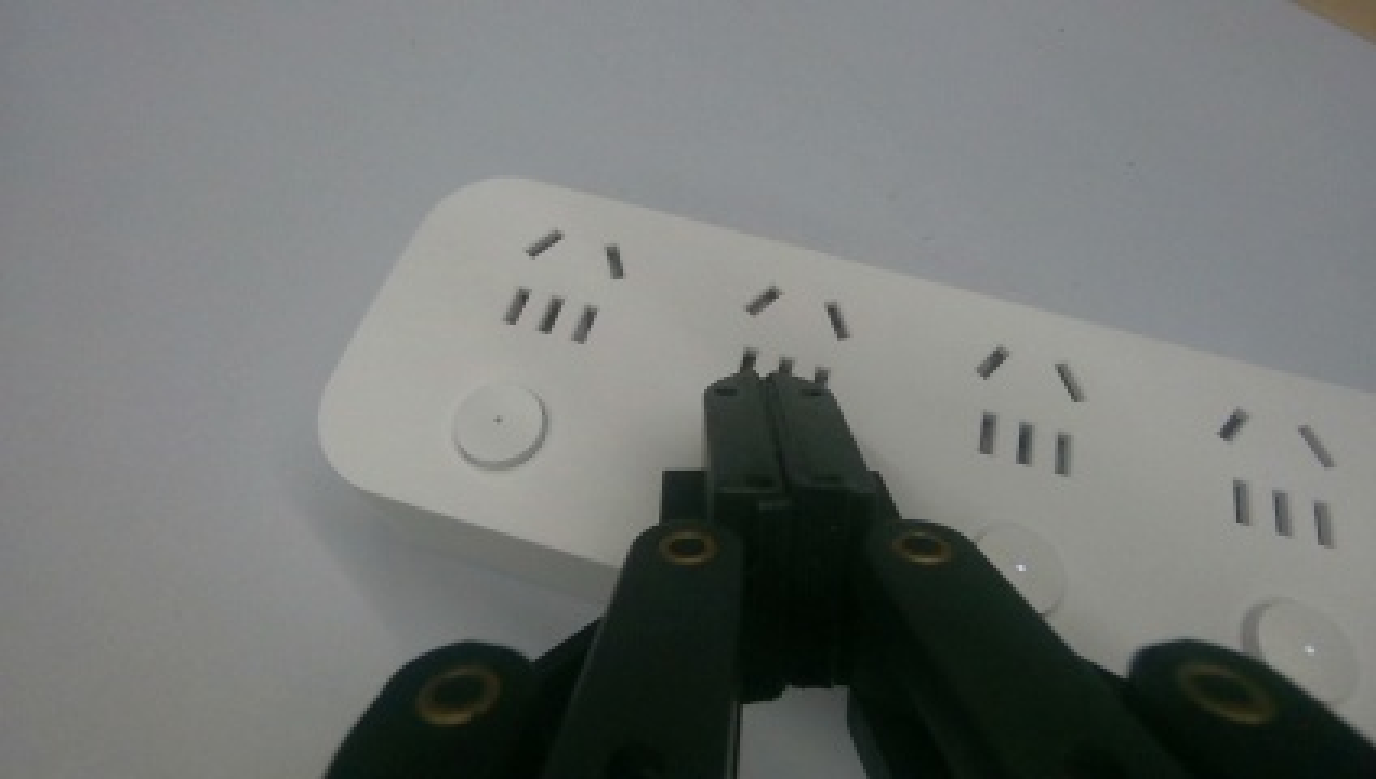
### Once the picture is given a quarter turn to the left, is the power strip positioned higher or lower than the round button at pixel (498, 417)?
higher

### If the power strip slid steadily leftward across the picture while the round button at pixel (498, 417) stayed put, would their side-to-side gap shrink at first?
yes

